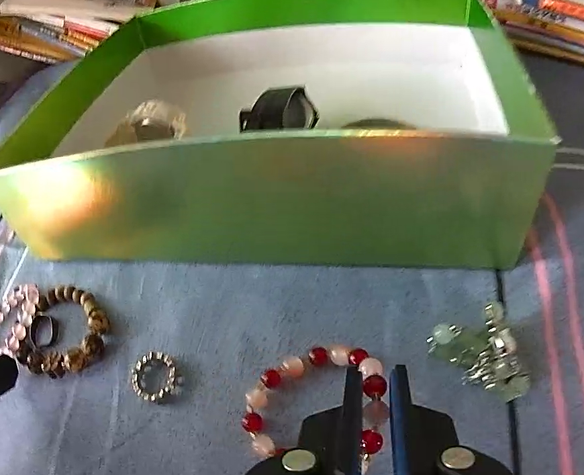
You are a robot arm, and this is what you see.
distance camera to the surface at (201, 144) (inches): 5.6
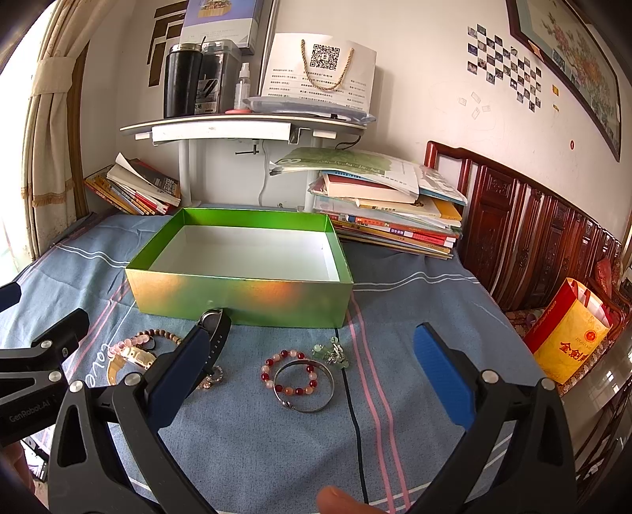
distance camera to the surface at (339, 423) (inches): 7.4
